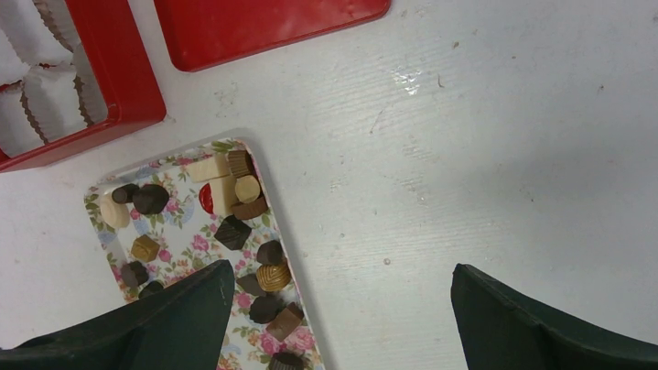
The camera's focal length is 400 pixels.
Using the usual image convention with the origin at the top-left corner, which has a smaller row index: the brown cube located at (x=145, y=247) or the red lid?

The red lid

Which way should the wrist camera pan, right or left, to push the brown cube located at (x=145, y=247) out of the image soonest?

Right

